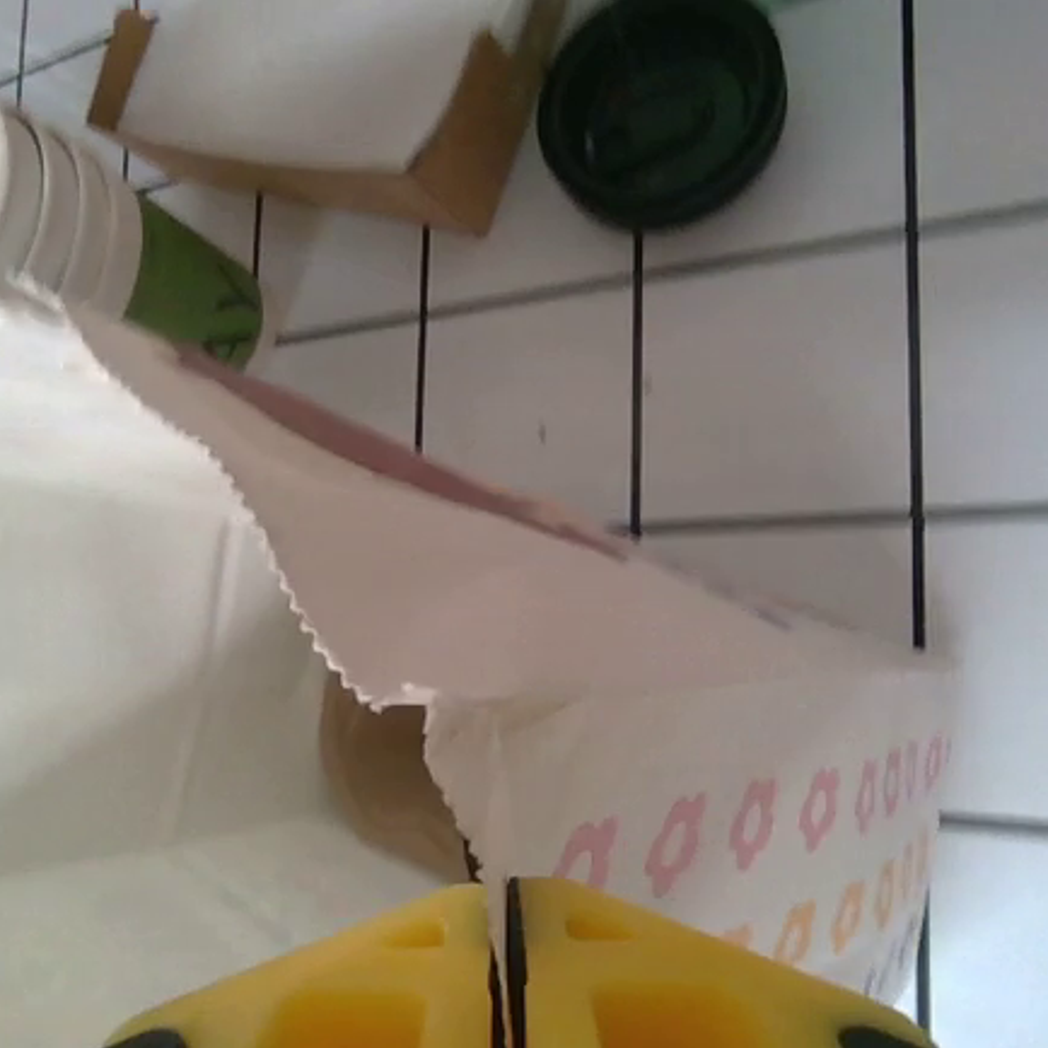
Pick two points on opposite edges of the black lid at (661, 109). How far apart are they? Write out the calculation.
True size ≈ 9.0 cm
Edges: (539, 109), (783, 109)
Size in pixels = 783 - 539 = 244 px
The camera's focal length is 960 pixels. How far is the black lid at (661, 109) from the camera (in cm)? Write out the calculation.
Depth = focal length × true size / size in pixels = 960 × 9.0 / 244 = 35.4 cm
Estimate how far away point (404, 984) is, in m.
0.070
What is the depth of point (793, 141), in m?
0.352
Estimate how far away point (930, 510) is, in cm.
31.8
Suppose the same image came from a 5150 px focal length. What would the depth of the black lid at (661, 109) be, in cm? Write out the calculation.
Depth = focal length × true size / size in pixels = 5150 × 9.0 / 244 = 190.0 cm
